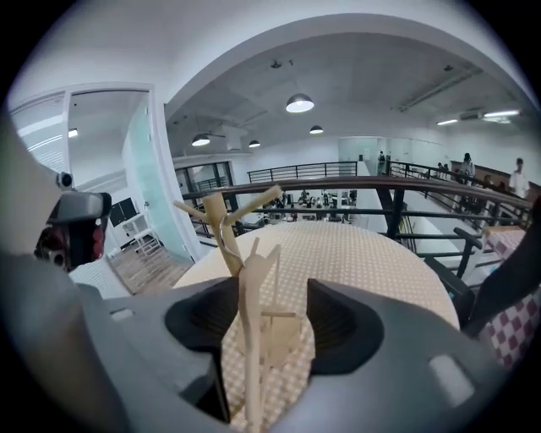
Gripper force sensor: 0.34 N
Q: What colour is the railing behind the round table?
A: black
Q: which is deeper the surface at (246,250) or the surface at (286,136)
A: The farther one is the surface at (286,136).
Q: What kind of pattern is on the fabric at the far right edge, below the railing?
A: checkered
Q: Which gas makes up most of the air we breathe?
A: nitrogen
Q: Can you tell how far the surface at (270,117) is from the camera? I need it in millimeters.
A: That's 5014 mm.
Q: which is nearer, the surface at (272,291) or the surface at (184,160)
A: That's the surface at (272,291).
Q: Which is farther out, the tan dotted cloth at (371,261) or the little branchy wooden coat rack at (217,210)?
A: The tan dotted cloth, it's more distant.
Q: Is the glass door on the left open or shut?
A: open
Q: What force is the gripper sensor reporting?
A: 0.34 N
